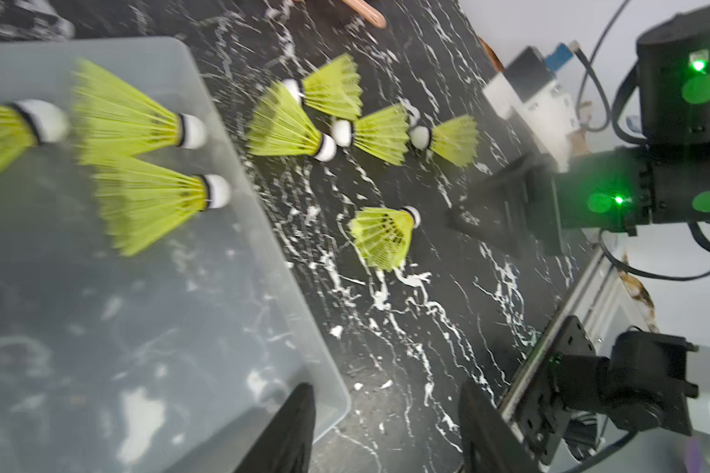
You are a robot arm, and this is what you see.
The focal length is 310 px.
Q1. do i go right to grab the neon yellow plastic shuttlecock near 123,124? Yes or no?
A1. No.

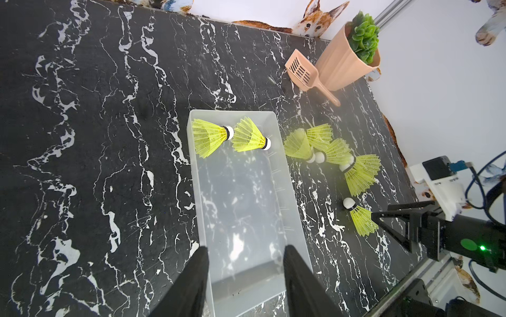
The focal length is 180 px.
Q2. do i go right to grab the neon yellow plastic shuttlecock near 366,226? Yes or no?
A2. Yes.

